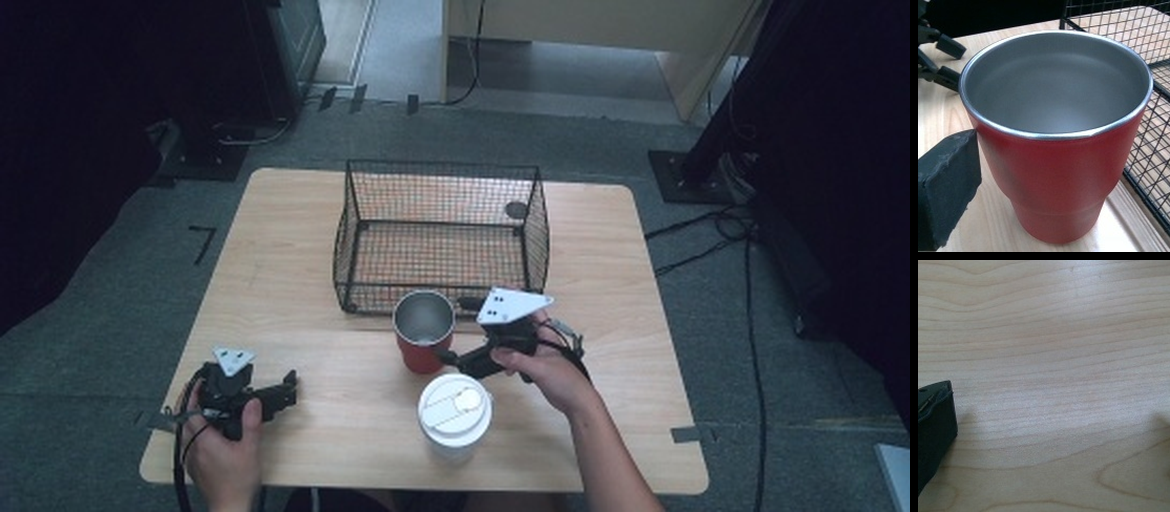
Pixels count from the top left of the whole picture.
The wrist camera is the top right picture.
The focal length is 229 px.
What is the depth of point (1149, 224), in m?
0.182
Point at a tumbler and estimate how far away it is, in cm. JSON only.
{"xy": [1057, 158], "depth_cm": 8.2}
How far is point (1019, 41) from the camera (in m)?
0.134
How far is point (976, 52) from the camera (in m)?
0.389
